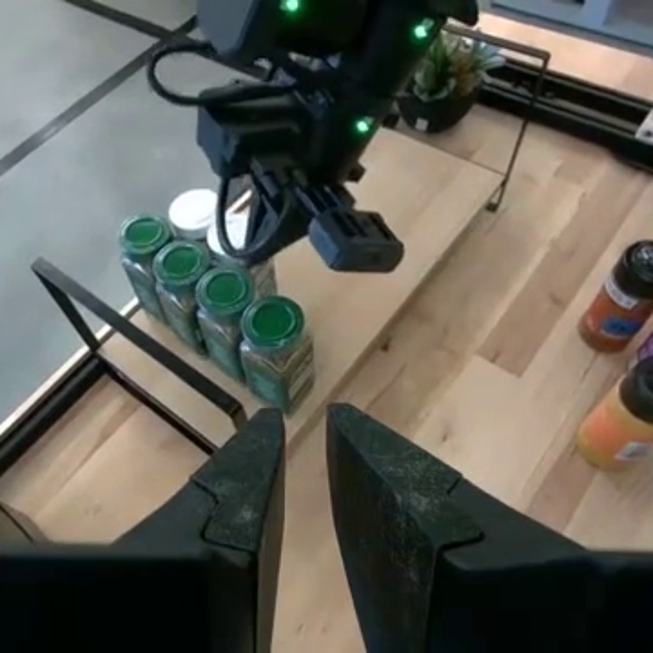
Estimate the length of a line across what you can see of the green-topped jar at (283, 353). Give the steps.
Physical span ≈ 5.5 cm
Edge pixels: (240, 357), (312, 352)
Apparent span = √((312 − 240)² + (357 − 352)²) = 72 px
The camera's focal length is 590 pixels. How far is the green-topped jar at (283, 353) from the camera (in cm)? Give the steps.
Distance from the camera = focal length × physical span / apparent span = 590 × 5.5 / 72 = 45.1 cm
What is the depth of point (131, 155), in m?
1.928
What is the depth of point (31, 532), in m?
0.466
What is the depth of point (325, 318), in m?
0.532
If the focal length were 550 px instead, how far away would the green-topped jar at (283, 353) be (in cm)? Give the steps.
Distance from the camera = focal length × physical span / apparent span = 550 × 5.5 / 72 = 42.0 cm
